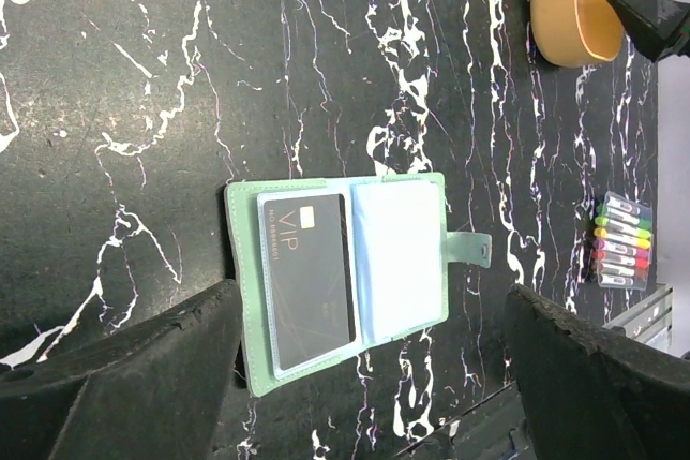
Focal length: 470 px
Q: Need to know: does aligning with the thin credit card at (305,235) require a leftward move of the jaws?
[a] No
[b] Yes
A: [b]
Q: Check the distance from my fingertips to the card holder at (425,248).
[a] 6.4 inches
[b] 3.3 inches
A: [a]
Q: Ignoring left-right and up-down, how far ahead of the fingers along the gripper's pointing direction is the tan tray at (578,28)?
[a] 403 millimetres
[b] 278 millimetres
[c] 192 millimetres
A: [b]
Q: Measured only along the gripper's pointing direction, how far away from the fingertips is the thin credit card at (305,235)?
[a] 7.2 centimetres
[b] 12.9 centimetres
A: [a]
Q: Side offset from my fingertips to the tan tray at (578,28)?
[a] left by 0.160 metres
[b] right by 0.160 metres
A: [b]
